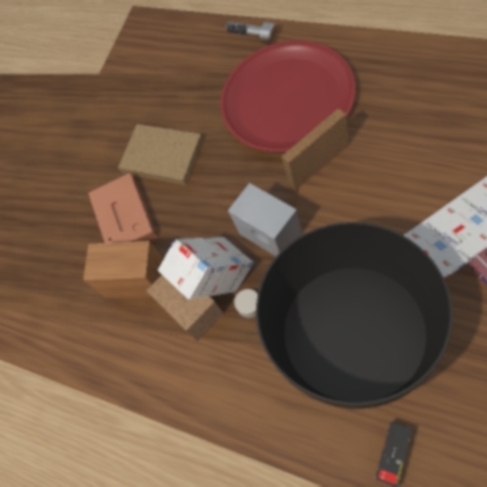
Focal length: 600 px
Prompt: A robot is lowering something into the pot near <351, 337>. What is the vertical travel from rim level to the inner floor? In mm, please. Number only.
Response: 91

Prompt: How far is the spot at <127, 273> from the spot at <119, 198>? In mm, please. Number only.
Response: 145

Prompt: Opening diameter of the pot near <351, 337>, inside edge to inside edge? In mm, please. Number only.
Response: 186

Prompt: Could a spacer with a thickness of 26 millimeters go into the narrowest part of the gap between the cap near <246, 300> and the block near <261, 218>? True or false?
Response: true

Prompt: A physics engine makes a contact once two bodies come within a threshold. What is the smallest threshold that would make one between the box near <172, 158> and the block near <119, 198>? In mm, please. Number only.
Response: 7

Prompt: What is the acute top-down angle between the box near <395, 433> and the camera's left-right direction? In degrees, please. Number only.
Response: 70

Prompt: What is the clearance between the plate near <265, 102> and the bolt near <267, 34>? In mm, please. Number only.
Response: 7

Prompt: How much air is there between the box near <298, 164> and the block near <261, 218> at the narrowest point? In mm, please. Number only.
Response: 45

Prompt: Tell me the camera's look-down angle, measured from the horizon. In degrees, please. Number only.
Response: 64

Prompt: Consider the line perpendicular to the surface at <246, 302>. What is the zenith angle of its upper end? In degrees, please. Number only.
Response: 0

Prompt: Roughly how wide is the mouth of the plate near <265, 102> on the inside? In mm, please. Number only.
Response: 174

